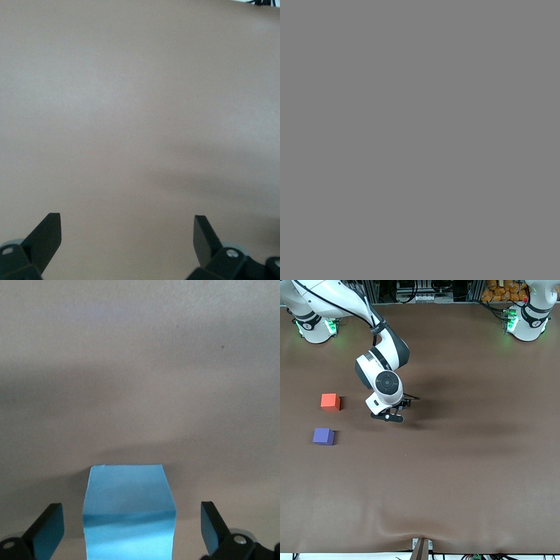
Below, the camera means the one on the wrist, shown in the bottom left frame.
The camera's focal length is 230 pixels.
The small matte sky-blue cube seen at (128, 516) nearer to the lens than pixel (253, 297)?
Yes.
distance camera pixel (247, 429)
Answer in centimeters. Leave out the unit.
20.3
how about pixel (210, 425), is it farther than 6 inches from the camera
Yes.
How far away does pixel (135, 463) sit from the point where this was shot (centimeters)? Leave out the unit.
20.3
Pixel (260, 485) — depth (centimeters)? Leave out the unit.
22.4
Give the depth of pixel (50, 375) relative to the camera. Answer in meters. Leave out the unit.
0.173
